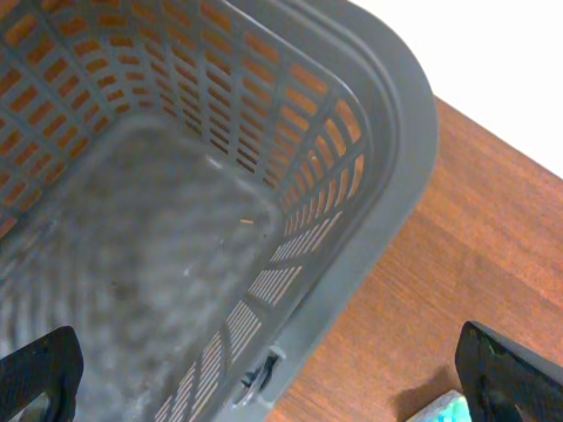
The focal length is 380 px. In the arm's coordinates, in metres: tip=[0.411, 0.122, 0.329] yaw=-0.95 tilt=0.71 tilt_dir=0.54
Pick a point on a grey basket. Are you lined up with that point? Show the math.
Grey basket: at (394, 129)
Where the gripper would land, going straight down: (261, 333)
Gap right in the picture: about 0.055 m
Gap up in the picture: about 0.081 m
Picture right, in the arm's axes = (cos(yaw), sin(yaw)) = (cos(-0.95), sin(-0.95)) = (0.582, -0.813)
Picture up, in the arm's axes = (-sin(yaw), cos(yaw)) = (0.813, 0.582)
Move = gap right * picture right + gap up * picture up = 0.055 * (0.582, -0.813) + 0.081 * (0.813, 0.582) = (0.098, 0.002) m
New position = tip + move = (0.411, 0.122) + (0.098, 0.002) = (0.509, 0.124) m
Length of the move = sqrt(0.098^2 + 0.002^2) = 0.098 m
Lined up (within 0.02 m)? 0.098 >= 0.02, so no
